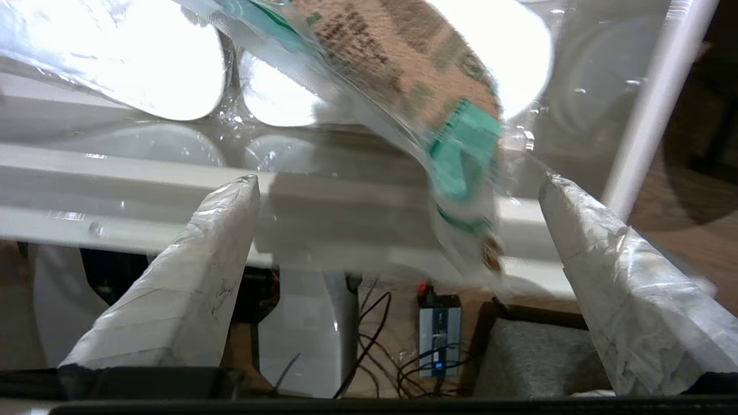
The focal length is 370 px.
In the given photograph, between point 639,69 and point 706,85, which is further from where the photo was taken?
point 706,85

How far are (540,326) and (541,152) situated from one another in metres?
0.585

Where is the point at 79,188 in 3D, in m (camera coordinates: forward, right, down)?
(0.223, -0.180, -0.012)

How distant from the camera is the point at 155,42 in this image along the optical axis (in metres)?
0.309

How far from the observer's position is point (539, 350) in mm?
744

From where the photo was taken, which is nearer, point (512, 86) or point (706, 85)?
point (512, 86)

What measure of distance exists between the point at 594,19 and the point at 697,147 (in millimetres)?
737

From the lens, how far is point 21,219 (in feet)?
0.673

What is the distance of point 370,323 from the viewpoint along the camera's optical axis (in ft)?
2.981

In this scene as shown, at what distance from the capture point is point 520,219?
0.234 m

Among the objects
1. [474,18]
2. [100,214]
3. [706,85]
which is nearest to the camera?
[100,214]

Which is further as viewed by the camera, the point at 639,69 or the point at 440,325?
the point at 440,325

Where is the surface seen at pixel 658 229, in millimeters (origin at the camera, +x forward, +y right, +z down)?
(861, 678, 52)

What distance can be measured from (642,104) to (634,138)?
0.021m

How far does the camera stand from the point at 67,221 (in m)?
0.207

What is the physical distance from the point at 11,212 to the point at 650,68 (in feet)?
1.227

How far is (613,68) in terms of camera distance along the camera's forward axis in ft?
0.803

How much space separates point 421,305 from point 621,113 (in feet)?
2.287

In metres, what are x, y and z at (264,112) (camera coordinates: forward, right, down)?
(0.341, -0.099, -0.089)

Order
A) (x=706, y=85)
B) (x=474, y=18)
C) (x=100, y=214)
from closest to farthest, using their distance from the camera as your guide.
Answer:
(x=100, y=214)
(x=474, y=18)
(x=706, y=85)

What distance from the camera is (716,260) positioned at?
890mm

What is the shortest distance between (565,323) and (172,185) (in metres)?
0.895

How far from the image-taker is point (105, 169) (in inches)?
9.22
